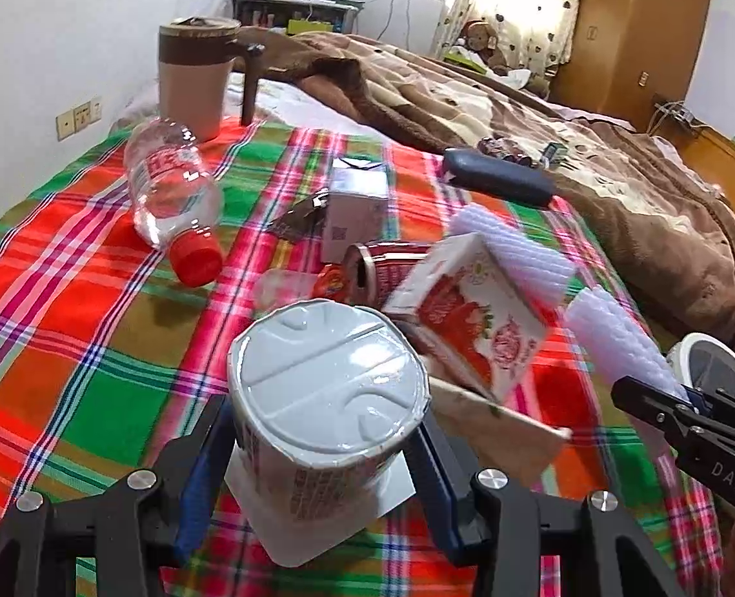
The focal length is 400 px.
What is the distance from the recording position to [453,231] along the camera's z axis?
320 millimetres

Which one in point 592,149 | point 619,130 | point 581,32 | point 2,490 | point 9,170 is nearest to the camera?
point 2,490

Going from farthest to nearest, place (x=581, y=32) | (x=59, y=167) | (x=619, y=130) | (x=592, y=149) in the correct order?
(x=581, y=32) → (x=619, y=130) → (x=592, y=149) → (x=59, y=167)

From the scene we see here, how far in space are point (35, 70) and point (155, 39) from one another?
69.7 centimetres

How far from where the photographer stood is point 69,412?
0.140m

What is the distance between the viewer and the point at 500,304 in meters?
0.182

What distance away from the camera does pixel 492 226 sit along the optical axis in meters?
0.297

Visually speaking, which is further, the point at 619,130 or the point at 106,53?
the point at 619,130

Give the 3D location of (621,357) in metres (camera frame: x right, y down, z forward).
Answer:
(0.146, 0.033, 0.190)

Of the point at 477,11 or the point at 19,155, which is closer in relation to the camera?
the point at 19,155

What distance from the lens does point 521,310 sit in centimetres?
18.6

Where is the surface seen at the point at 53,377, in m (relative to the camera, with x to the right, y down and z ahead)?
(-0.154, 0.040, 0.149)

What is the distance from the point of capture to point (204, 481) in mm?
79

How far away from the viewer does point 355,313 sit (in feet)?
0.376

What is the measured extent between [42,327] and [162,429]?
10.1 centimetres

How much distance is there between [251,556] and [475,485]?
0.324ft

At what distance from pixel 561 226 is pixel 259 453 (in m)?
0.424

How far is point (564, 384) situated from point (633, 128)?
214.0 cm

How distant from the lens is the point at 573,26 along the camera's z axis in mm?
1920

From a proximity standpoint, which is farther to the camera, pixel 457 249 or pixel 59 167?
pixel 59 167

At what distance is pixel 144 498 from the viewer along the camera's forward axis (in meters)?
0.063

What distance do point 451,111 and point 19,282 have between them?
0.944 meters

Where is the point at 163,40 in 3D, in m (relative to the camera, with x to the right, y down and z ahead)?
(-0.193, -0.259, 0.294)
